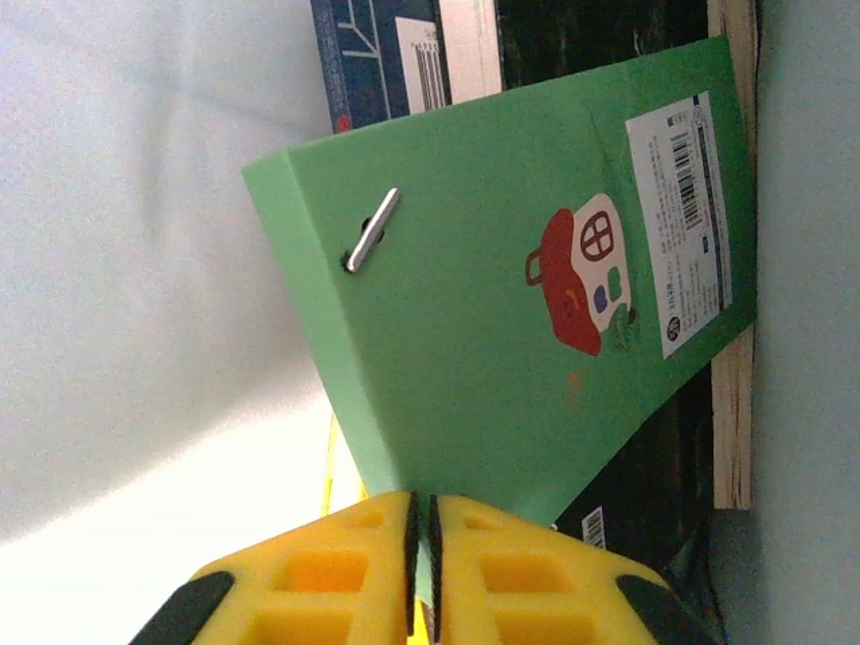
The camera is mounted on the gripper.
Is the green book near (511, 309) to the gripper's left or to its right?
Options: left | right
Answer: right
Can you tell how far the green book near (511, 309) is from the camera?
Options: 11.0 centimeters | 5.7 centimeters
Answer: 11.0 centimeters
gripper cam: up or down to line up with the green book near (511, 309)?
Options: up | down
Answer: up
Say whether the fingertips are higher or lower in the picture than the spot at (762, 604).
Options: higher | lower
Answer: higher
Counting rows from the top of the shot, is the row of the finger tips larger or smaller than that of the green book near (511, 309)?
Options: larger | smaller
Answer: larger
